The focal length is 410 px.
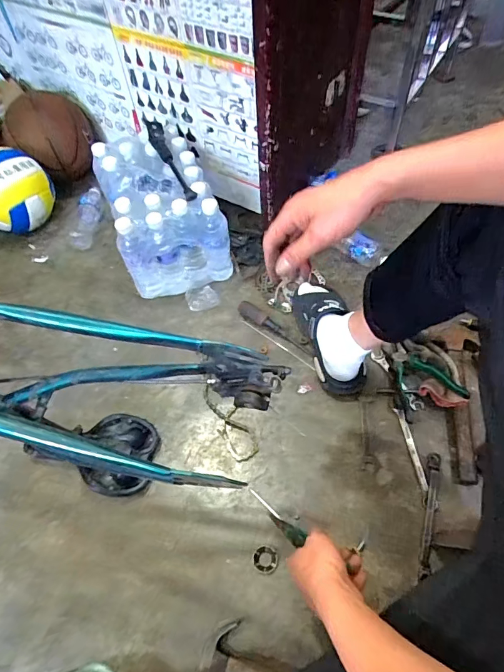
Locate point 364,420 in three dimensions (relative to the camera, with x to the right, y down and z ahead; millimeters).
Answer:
(220, 166, 800)

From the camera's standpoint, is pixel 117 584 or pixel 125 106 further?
pixel 125 106

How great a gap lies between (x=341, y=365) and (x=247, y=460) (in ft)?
0.838

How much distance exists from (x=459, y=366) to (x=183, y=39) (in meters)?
0.867

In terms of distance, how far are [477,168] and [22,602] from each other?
88.3 centimetres

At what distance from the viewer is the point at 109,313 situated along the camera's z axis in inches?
39.59

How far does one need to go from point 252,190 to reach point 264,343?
422mm

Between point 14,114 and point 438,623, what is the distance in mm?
1334

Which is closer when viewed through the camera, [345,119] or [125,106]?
[125,106]

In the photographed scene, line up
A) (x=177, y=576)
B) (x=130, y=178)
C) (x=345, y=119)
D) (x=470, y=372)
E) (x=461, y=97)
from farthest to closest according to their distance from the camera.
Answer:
(x=461, y=97)
(x=345, y=119)
(x=130, y=178)
(x=470, y=372)
(x=177, y=576)

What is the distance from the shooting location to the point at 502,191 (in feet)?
1.183

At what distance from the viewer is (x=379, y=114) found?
1249 millimetres

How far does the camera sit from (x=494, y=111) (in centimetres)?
157.6

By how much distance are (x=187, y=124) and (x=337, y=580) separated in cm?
99.5

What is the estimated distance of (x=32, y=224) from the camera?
1066 millimetres

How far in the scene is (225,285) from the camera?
1005 mm

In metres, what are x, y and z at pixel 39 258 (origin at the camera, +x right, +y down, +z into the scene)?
(-0.550, -0.200, 1.058)

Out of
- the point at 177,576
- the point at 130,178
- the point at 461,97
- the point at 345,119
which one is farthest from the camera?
the point at 461,97

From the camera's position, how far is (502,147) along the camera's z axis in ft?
1.122

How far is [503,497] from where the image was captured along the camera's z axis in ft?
1.260

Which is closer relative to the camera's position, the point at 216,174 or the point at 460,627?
the point at 460,627

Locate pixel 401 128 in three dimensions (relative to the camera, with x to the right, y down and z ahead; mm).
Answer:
(493, -685, 1349)

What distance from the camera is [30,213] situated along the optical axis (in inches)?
41.03
